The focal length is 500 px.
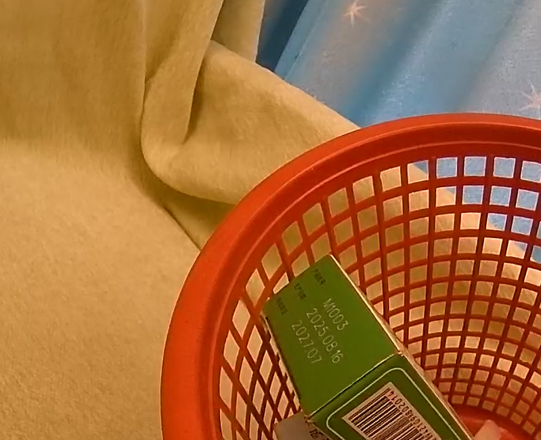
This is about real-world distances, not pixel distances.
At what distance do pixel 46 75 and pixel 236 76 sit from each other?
0.588ft

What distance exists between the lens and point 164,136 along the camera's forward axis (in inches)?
18.79

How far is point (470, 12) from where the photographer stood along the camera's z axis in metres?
0.44

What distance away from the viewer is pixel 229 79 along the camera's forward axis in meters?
0.46

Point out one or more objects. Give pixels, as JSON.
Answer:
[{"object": "red basket", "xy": [386, 157]}]

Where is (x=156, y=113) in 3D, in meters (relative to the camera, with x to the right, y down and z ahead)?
(-0.107, -0.106, 0.477)

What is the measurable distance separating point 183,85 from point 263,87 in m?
0.08

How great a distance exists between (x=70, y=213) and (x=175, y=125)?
0.13 metres

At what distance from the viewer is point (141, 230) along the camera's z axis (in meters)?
0.45

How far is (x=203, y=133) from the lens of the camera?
18.71 inches

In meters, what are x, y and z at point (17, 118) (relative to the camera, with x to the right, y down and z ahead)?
(-0.237, -0.109, 0.440)

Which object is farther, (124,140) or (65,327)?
(124,140)

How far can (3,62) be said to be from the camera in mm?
417

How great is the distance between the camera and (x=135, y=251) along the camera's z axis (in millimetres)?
424

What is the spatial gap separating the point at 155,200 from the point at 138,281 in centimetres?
11.3

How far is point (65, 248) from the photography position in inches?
15.70
